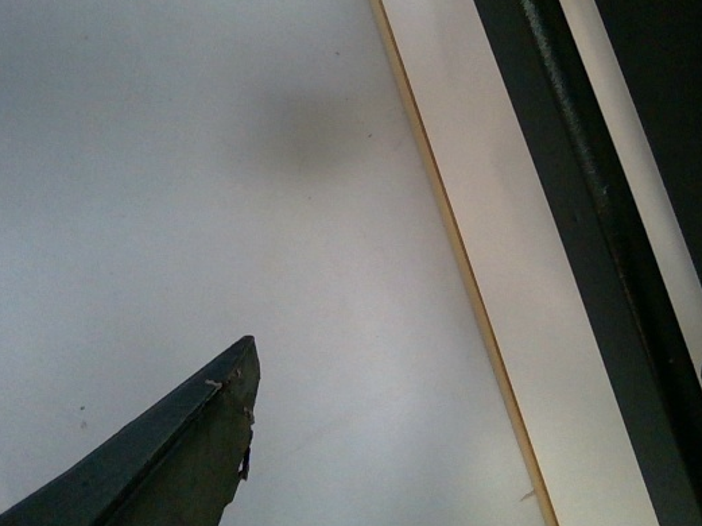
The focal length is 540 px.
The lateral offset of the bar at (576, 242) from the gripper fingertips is 1.6 centimeters to the right.
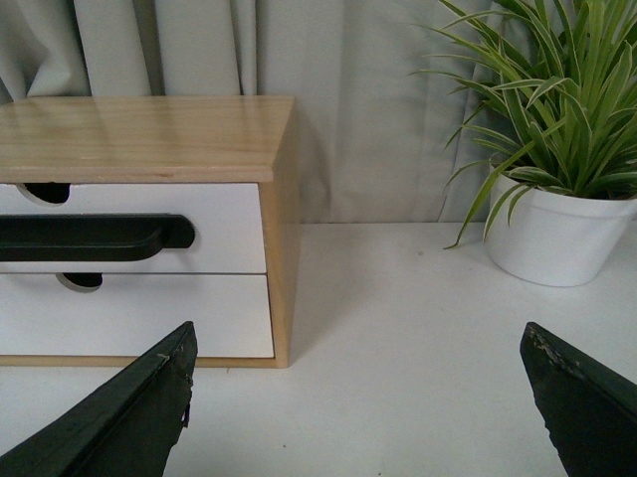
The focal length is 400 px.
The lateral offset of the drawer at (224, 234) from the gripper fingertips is 8.1 centimeters to the left.
